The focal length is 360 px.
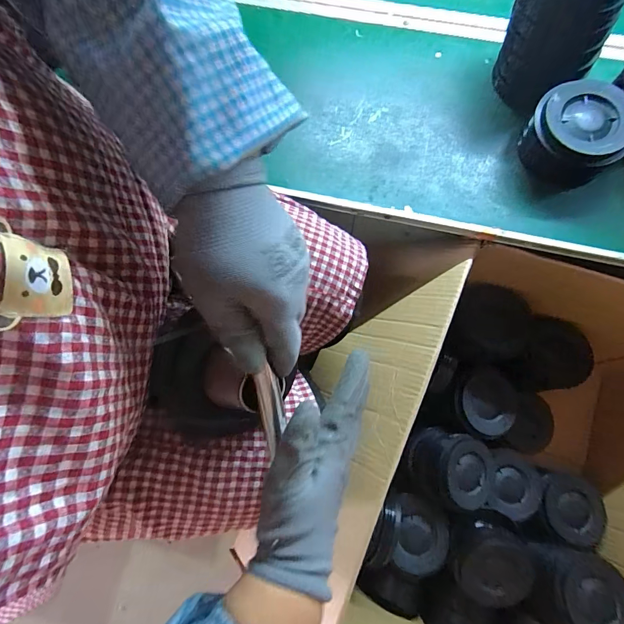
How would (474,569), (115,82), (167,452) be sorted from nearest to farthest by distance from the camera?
(115,82)
(167,452)
(474,569)

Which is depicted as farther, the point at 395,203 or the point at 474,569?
the point at 474,569

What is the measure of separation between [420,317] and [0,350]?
0.46 meters

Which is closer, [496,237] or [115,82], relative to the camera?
[115,82]

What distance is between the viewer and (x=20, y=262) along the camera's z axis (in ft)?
0.49

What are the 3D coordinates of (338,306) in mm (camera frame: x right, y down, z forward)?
(29, -6, 383)

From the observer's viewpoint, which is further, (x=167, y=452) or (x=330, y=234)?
(x=330, y=234)

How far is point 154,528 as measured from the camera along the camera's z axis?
338 millimetres

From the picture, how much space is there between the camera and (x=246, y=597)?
22.4 centimetres

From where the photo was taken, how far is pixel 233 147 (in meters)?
0.18

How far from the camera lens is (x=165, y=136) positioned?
0.569ft

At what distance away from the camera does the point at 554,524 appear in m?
0.65

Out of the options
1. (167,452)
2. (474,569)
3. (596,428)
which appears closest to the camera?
(167,452)

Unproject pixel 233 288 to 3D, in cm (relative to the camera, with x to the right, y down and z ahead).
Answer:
(-4.4, -1.3, 19.9)

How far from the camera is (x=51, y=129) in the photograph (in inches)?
7.58

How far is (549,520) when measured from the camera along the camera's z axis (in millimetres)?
650

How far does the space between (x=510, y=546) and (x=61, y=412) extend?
26.00 inches

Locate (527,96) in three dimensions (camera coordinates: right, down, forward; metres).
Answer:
(0.324, -0.323, 0.532)

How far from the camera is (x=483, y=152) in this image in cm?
51.7

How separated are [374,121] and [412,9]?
0.713 ft

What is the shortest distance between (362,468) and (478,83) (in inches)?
23.55

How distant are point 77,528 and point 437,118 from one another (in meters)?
0.62

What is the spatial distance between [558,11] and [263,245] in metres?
0.54
